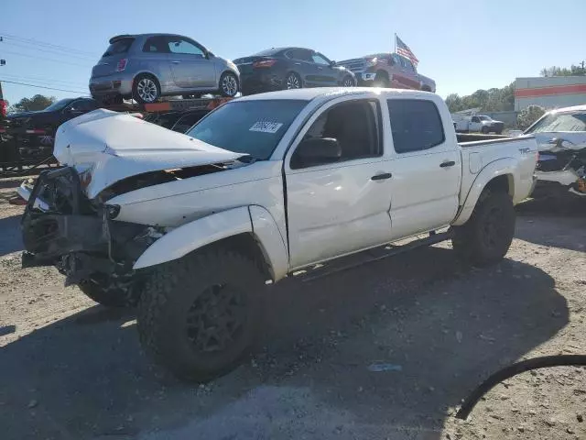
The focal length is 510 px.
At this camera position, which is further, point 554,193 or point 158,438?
point 554,193

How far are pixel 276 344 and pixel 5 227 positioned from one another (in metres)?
6.30

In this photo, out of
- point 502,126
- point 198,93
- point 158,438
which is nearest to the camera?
point 158,438

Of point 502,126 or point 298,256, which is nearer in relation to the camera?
point 298,256

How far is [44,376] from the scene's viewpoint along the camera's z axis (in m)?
3.64

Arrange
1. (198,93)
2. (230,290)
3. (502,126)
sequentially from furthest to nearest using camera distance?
(502,126), (198,93), (230,290)

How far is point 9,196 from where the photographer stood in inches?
438

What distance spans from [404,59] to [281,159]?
17.3m

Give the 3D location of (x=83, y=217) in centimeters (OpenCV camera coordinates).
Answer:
(-137, -1, 334)

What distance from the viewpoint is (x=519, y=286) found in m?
5.22

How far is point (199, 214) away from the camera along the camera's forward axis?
3.40 metres

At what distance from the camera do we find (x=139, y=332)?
10.8ft

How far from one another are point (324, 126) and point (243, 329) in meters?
1.89

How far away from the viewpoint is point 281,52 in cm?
1303

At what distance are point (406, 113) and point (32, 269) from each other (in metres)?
4.66

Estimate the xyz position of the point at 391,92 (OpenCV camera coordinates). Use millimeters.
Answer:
(941, -1221, 4871)

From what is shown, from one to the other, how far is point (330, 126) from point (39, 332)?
10.1 feet

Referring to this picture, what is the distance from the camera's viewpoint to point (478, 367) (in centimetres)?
361

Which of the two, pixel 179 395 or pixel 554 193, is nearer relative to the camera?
pixel 179 395

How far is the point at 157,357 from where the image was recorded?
3.26m

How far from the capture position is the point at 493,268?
19.1ft

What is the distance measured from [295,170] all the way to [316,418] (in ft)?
5.78

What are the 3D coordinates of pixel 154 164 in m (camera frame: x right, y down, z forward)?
(-0.89, -0.36, 3.27)
